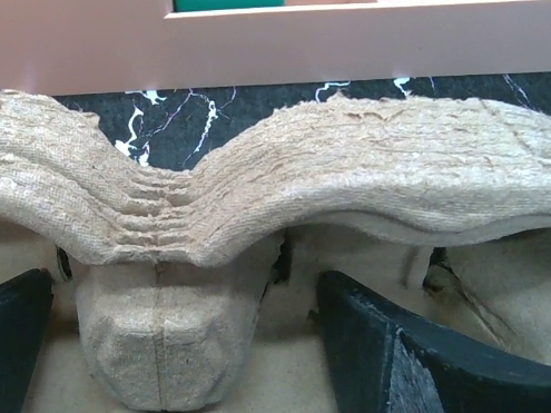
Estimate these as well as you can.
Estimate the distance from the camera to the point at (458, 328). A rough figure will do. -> 0.13 metres
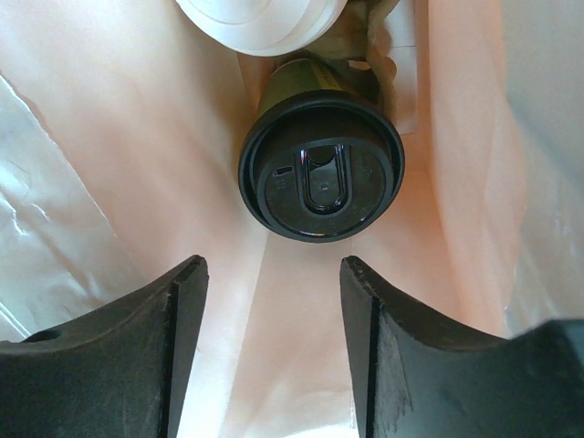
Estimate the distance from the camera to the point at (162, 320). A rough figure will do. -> 0.10 metres
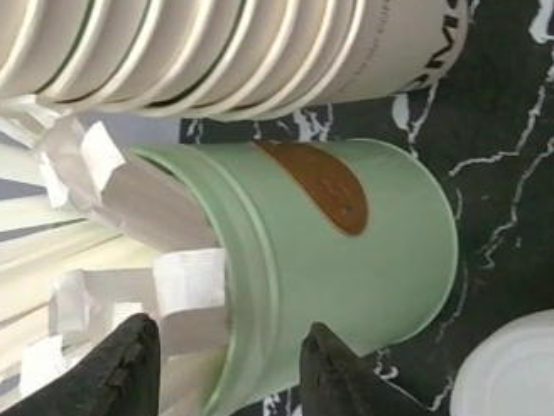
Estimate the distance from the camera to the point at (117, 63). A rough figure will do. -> 0.18 metres
